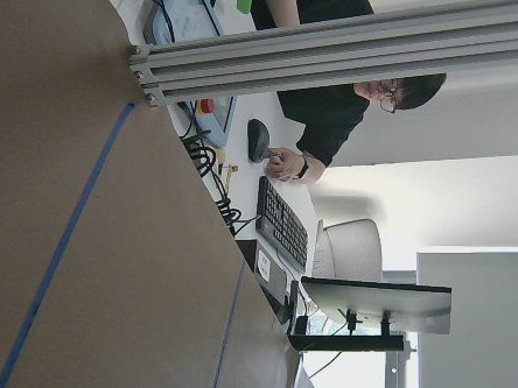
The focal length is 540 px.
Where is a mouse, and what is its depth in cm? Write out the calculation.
Pixel: (257, 129)
Opposite edges: (258, 120), (258, 162)
Apparent size = 162 - 120 = 42 px
Real size ≈ 9.9 cm
Depth = focal length * real size / apparent size = 540 * 9.9 / 42 = 127.3 cm
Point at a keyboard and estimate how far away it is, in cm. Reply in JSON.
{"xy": [280, 226], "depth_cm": 145.1}
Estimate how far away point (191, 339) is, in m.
0.741
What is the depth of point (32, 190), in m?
0.462
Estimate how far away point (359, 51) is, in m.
0.542
